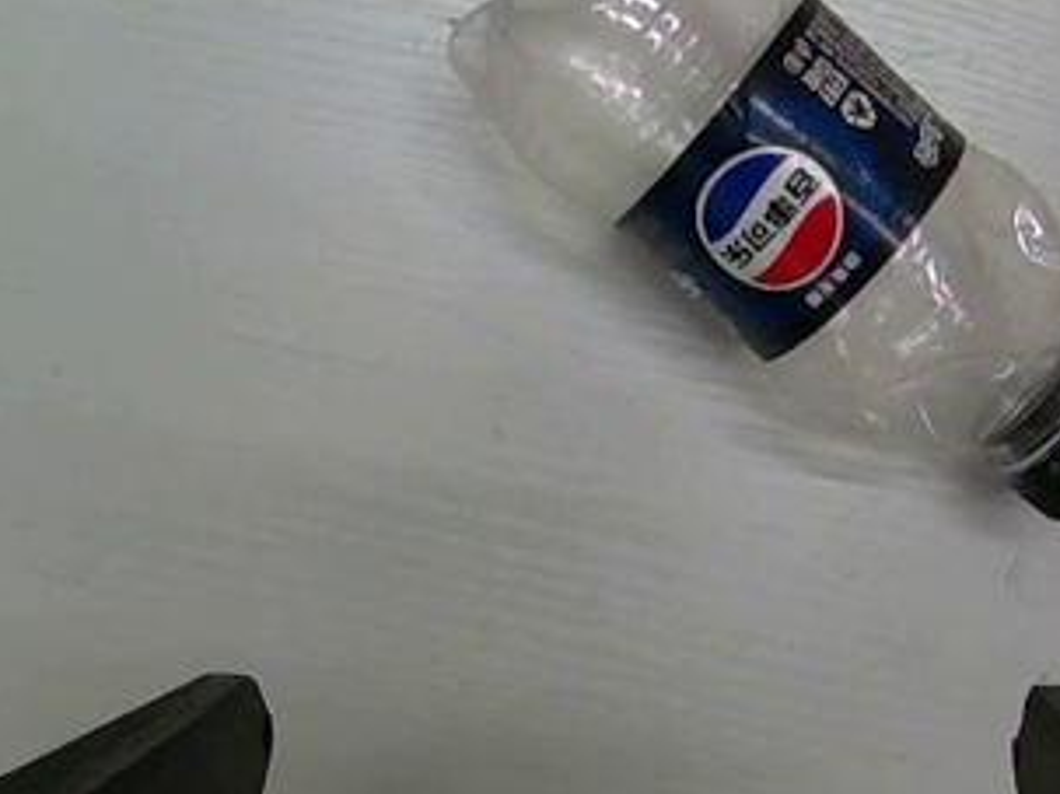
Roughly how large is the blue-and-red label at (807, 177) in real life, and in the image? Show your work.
Real span ≈ 5.2 cm
Edges: (707, 299), (892, 75)
Span in pixels = √((892 − 707)² + (299 − 75)²) = 291 px
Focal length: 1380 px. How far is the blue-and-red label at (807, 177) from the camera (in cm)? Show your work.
Distance = focal length × real span ÷ span in pixels = 1380 × 5.2 ÷ 291 = 24.7 cm
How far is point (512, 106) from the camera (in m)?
0.256
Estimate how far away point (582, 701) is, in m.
0.309
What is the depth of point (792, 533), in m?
0.309
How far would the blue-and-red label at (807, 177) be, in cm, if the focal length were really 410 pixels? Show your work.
Distance = focal length × real span ÷ span in pixels = 410 × 5.2 ÷ 291 = 7.3 cm
